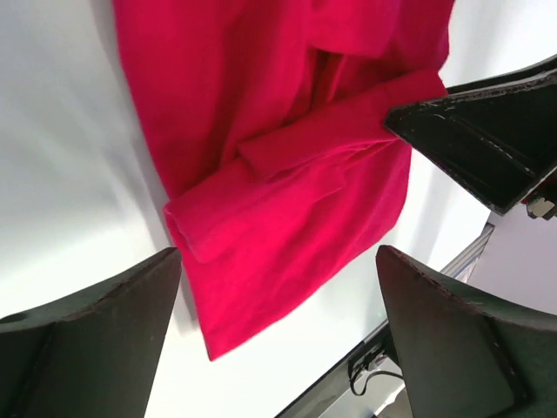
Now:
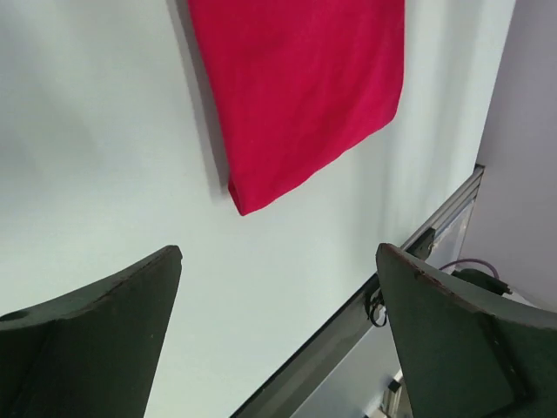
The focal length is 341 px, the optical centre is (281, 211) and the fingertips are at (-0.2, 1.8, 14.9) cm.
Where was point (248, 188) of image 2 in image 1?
[218, 337]
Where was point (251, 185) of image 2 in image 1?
[222, 334]
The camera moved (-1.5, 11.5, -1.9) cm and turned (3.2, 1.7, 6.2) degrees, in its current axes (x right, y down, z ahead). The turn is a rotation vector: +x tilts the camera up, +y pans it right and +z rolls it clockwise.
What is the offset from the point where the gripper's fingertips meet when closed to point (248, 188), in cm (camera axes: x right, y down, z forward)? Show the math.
Match in image 1: (218, 337)
Lens distortion: small
With the camera's turn undone = (218, 337) rotated by (-3.2, -1.7, -6.2) degrees = (221, 367)
Shift in y = 367 - 188 = 179 px
Pixels from centre = 367 - 211 = 156 px
Depth = (focal length * move down - pixels from centre * move ahead) / shift = (341 * 11.5 - 156 * (-1.9)) / 179 = (3921.5 - (-296.4)) / 179 = 4217.9 / 179 = 23.6 cm
Right of the camera = (x - centre x) * depth / focal length = (248 - 281) * 23.6 / 341 = -2.3 cm
Down from the camera = (y - centre y) * depth / focal length = (188 - 211) * 23.6 / 341 = -1.6 cm
From the fingertips = (right, down, depth) - fingertips = (-2.3, -1.6, 23.6) - (-0.2, 1.8, 14.9) = (-2.1, -3.4, 8.7) cm
Would closing now pinch that exact spot? no
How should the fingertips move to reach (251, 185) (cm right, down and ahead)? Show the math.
Match in image 1: (222, 334)
Lens distortion: small
With the camera's turn undone = (222, 334) rotated by (-3.2, -1.7, -6.2) degrees = (225, 363)
Shift in y = 363 - 185 = 178 px
Pixels from centre = 363 - 211 = 152 px
Depth = (focal length * move down - pixels from centre * move ahead) / shift = (341 * 11.5 - 152 * (-1.9)) / 178 = (3921.5 - (-288.8)) / 178 = 4210.3 / 178 = 23.7 cm
Right of the camera = (x - centre x) * depth / focal length = (251 - 281) * 23.7 / 341 = -2.1 cm
Down from the camera = (y - centre y) * depth / focal length = (185 - 211) * 23.7 / 341 = -1.8 cm
From the fingertips = (right, down, depth) - fingertips = (-2.1, -1.8, 23.7) - (-0.2, 1.8, 14.9) = (-1.9, -3.6, 8.8) cm
Would closing now pinch that exact spot? no
